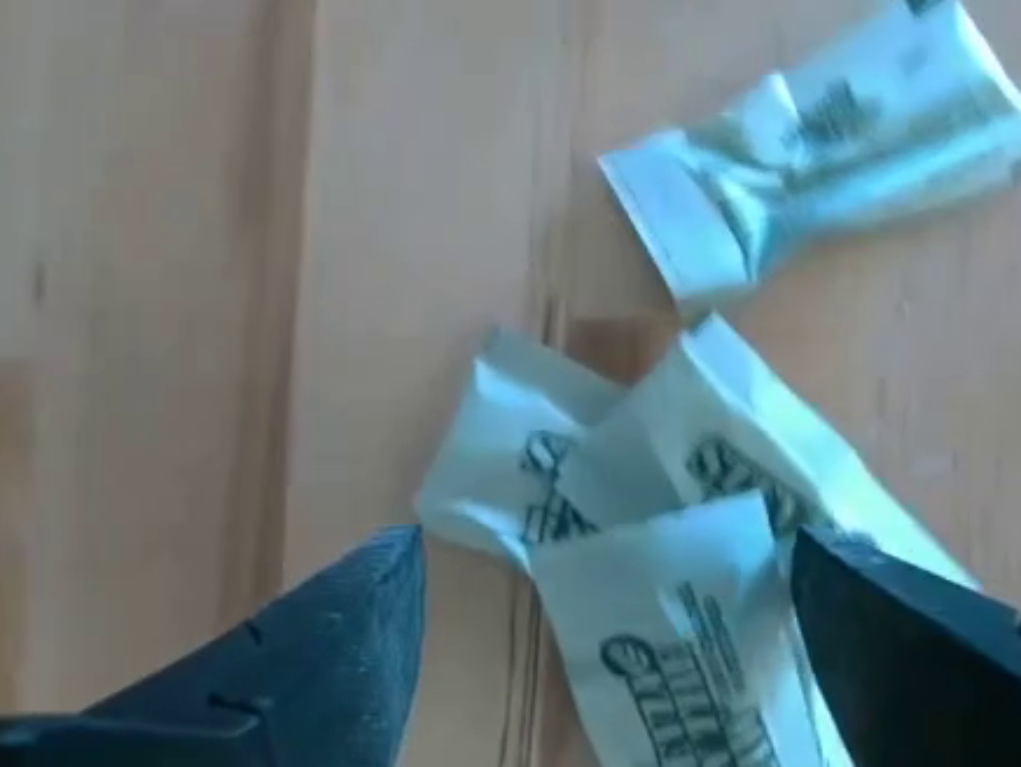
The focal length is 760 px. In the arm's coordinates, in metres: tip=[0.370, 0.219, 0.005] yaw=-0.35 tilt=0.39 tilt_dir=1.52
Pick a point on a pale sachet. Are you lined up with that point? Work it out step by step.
Pale sachet: at (491, 506)
Spot straight below the gripper: (617, 550)
Error right in the image ≈ -0.020 m
Error up in the image ≈ 0.005 m
Image right, in the arm's axes = (cos(yaw), sin(yaw)) = (cos(-0.35), sin(-0.35)) = (0.939, -0.343)
Image up, in the arm's axes = (-sin(yaw), cos(yaw)) = (0.343, 0.939)
Move = error right * image right + error up * image up = -0.020 * (0.939, -0.343) + 0.005 * (0.343, 0.939) = (-0.017, 0.012) m
New position = tip + move = (0.370, 0.219) + (-0.017, 0.012) = (0.353, 0.231) m
Distance to move = sqrt((-0.017)^2 + 0.012^2) = 0.021 m
Lined up (within 0.02 m)? 0.021 >= 0.02, so no
